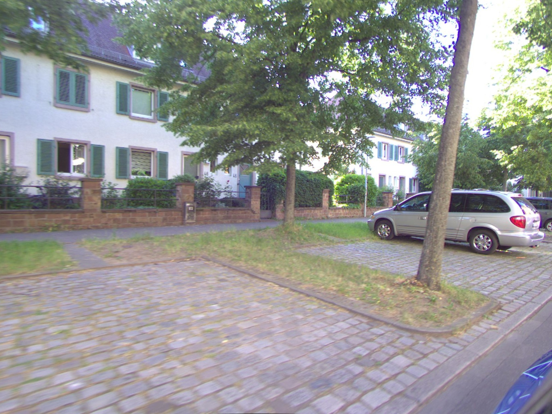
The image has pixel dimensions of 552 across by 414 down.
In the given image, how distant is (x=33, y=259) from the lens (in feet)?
19.6

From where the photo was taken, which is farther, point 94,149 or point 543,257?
point 94,149

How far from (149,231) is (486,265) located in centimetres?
827

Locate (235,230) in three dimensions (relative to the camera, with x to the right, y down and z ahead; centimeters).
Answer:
(-130, 72, 1097)

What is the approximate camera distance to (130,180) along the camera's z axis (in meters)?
12.8

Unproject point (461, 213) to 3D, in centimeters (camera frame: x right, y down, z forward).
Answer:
(536, 18, 1021)

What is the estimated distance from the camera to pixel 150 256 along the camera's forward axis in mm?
6910

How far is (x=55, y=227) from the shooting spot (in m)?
9.77

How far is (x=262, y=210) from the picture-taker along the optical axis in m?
15.8

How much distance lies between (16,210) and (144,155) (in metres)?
7.28

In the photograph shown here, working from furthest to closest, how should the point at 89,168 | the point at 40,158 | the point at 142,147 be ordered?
the point at 142,147 > the point at 89,168 > the point at 40,158

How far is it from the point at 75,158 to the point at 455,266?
14275mm

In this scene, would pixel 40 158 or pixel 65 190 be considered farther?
pixel 40 158

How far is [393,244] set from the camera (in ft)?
34.9

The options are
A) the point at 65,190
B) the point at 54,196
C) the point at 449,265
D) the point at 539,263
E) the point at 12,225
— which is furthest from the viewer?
the point at 65,190

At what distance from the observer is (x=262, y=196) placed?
1646 cm

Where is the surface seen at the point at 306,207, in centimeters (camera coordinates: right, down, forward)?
(150, 1, 1725)

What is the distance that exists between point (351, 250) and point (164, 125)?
6.69m

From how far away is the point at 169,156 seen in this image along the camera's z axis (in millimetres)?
16415

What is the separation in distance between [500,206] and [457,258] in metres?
2.26

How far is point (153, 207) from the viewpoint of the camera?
11853mm

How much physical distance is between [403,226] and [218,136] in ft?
22.4

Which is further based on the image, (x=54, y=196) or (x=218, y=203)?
(x=218, y=203)
